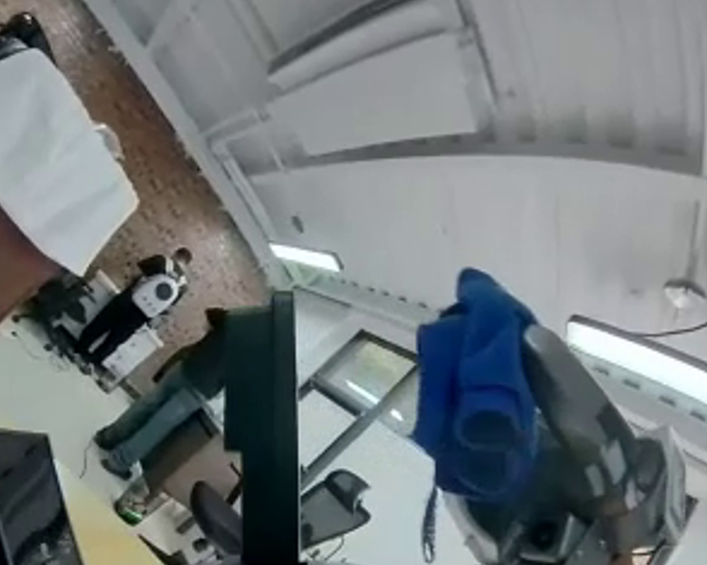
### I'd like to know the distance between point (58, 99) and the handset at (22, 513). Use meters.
0.70 m

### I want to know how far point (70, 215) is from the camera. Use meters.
0.61 m

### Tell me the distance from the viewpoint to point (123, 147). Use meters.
3.51 m

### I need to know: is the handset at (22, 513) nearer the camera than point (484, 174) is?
yes

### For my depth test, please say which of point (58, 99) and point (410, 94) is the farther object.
point (410, 94)

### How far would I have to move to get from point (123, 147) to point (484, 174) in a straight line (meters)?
3.52 m

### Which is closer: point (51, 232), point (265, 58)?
point (51, 232)

